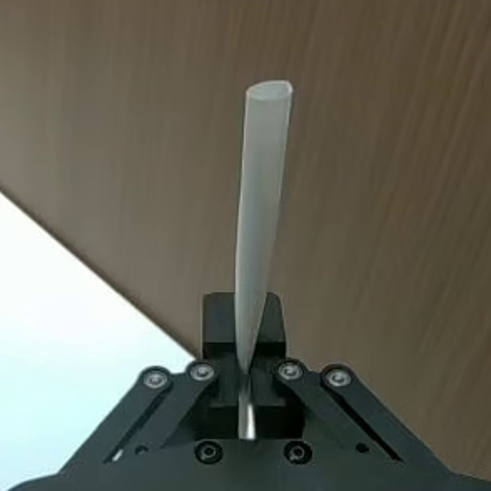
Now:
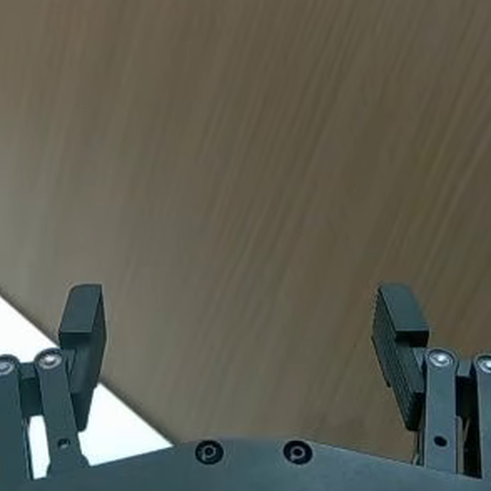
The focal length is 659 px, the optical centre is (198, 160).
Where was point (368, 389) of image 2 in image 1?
[391, 307]
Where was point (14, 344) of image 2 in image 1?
[44, 269]
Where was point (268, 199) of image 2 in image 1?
hidden
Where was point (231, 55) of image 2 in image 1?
out of view
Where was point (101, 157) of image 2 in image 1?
[100, 68]
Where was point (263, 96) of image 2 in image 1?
out of view
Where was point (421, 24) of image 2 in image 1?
out of view
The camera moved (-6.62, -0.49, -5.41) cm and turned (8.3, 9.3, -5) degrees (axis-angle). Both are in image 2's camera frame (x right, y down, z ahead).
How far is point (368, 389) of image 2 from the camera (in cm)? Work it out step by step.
Match in image 1: (391, 307)
Lens distortion: small
Without the rotation = (391, 307) rotated by (-8.3, -9.3, 5) degrees = (267, 417)
Parallax in x = 267 - 368 = -101 px
Pixels from centre = 267 - 198 = 69 px
Depth = (focal length × move right - pixels from centre × move ahead) / parallax = (659 × (-6.62) - 69 × (-5.41)) / (-101) = (-4362.58 - (-373.29)) / (-101) = -3989.29 / (-101) = 39.5 cm
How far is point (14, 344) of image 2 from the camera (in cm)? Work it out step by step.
Match in image 1: (44, 269)
Lens distortion: small
Without the rotation = (44, 269) rotated by (-8.3, -9.3, 5) degrees = (-97, 359)
Parallax in x = -97 - 14 = -111 px
Pixels from centre = -97 - 198 = -295 px
Depth = (focal length × move right - pixels from centre × move ahead) / parallax = (659 × (-6.62) - (-295) × (-5.41)) / (-111) = (-4362.58 - 1595.95) / (-111) = -5958.53 / (-111) = 53.7 cm
